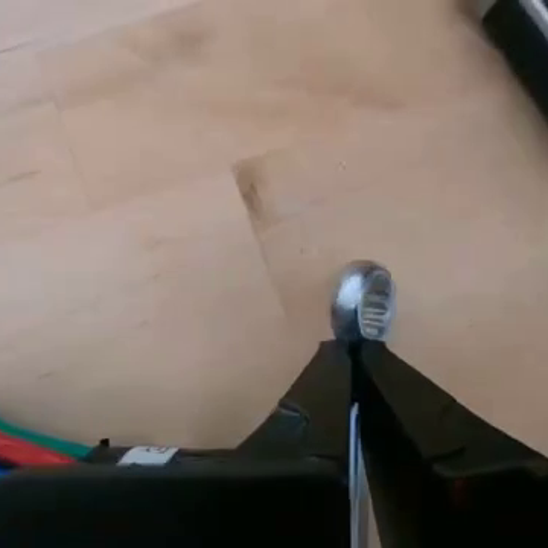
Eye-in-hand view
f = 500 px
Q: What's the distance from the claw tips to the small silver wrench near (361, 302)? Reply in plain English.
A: About 1.5 cm from the small silver wrench near (361, 302).
